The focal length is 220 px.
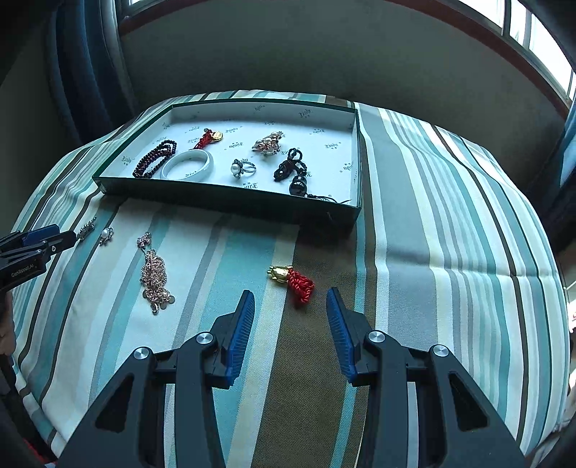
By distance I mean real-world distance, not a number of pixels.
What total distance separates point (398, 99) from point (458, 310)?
0.744 metres

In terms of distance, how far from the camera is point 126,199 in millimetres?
220

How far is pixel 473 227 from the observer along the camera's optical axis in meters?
0.201

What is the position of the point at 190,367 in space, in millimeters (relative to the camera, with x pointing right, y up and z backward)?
(-33, -42, -60)

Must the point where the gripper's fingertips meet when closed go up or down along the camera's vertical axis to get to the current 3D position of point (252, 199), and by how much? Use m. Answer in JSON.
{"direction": "up", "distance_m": 0.072}

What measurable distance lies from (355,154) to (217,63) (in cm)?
71.3

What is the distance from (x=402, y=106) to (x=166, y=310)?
0.858m

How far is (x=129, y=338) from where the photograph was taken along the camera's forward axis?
0.133m

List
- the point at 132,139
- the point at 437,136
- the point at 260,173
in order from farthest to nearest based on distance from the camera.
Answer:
the point at 437,136 > the point at 132,139 > the point at 260,173

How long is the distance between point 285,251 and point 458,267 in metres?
0.174

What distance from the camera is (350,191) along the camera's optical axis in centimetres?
22.0

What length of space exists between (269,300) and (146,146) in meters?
0.336

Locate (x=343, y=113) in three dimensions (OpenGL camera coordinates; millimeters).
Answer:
(82, 194, -287)

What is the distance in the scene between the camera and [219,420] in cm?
10.7

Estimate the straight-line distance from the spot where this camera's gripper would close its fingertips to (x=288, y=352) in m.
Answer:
0.041

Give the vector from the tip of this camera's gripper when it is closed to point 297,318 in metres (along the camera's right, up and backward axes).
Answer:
(0.004, -0.018, -0.022)

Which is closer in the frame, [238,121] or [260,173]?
[260,173]

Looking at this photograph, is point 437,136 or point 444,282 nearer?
point 444,282

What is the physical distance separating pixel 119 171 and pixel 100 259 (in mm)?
159

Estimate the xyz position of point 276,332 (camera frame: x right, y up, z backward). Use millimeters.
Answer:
(-9, -64, -146)

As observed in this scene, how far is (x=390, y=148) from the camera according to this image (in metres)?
0.287

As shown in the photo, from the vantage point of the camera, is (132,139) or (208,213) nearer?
(208,213)

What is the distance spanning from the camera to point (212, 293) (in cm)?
16.1

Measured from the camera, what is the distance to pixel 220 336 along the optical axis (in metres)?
0.081

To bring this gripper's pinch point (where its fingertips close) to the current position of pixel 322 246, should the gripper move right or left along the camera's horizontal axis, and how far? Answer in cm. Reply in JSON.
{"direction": "right", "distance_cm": 2.6}

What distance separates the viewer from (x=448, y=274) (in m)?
0.165

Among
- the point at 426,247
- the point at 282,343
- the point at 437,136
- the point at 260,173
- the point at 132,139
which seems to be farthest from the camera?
the point at 437,136
